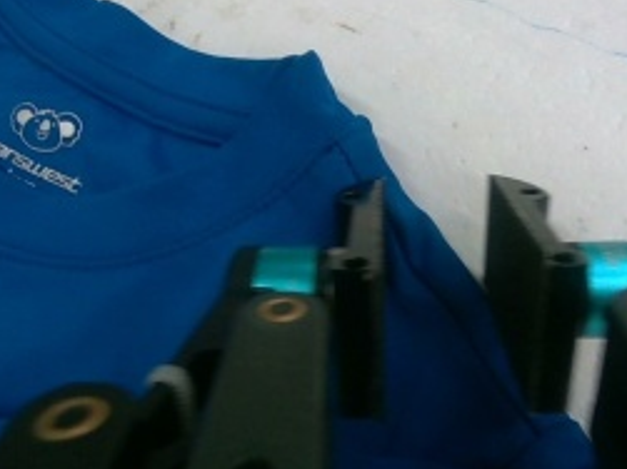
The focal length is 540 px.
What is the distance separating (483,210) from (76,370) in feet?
0.276

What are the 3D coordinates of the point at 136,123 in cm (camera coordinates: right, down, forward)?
(-4.1, -2.6, 13.3)

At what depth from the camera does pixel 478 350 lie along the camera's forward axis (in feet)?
0.294

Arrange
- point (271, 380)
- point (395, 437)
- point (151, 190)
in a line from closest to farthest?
point (271, 380), point (395, 437), point (151, 190)

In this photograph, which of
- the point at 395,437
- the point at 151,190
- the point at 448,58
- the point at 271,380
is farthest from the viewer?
the point at 448,58

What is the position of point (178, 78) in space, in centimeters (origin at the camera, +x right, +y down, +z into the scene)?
(-3.2, -3.8, 13.6)

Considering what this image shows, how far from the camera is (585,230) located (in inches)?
4.20

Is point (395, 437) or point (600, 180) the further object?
point (600, 180)

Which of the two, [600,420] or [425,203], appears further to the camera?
[425,203]

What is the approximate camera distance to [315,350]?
0.206ft

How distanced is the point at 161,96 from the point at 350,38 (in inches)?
1.92

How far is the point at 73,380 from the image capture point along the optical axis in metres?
0.102

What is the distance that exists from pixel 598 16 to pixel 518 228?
3.17 inches

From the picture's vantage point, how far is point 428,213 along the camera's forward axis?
0.367ft

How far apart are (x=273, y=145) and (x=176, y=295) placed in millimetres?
33

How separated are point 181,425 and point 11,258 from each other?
0.213 ft

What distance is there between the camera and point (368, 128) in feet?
0.343

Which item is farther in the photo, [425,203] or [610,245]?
[425,203]

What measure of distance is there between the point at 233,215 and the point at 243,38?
2.41 inches

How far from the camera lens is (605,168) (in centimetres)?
11.1

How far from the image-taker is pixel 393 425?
8.9 centimetres

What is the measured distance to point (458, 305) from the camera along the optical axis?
9.3 centimetres

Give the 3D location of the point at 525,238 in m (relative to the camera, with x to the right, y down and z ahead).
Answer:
(0.032, 0.001, 0.079)
